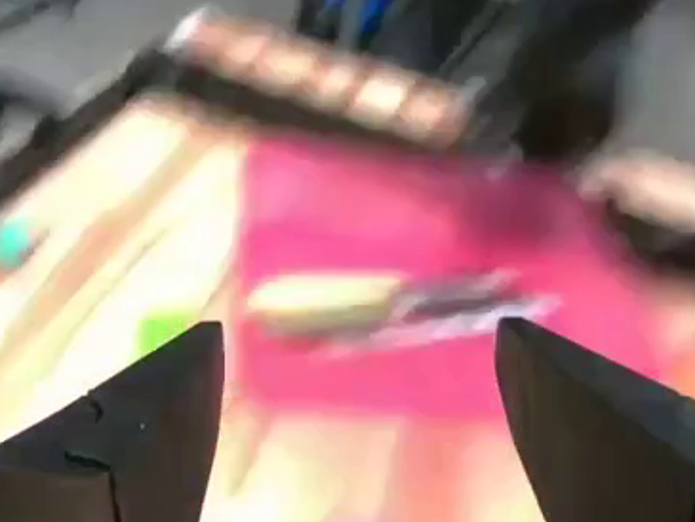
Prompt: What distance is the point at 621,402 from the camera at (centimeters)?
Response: Looks like 7.6 centimeters.

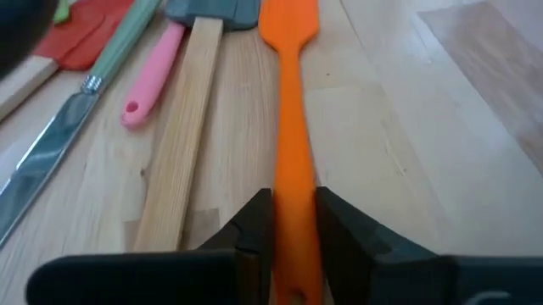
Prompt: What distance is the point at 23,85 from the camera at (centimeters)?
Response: Looks like 12.7 centimeters.

